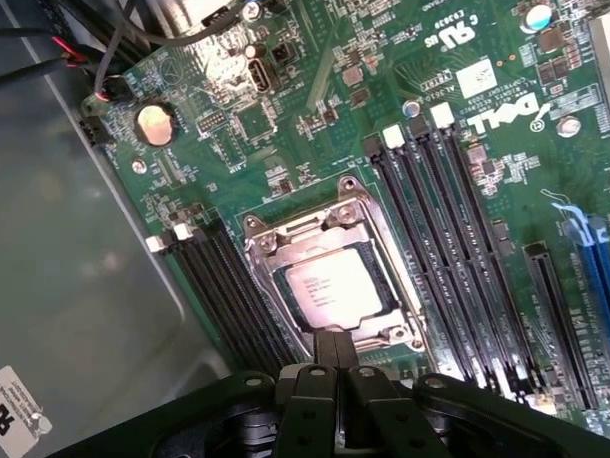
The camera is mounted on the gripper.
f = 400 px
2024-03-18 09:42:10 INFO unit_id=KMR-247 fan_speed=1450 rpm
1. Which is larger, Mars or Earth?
Earth is larger.
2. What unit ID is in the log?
The unit ID in the log is KMR-247.
3. What's the depth to the green motherboard located at (310,108)?
18.1cm
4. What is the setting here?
It is the inside of a computer case, with a green circuit board mounted against grey metal.
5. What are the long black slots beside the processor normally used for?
Holding memory (RAM) modules.
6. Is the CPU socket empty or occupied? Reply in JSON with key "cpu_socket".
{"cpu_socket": "occupied"}
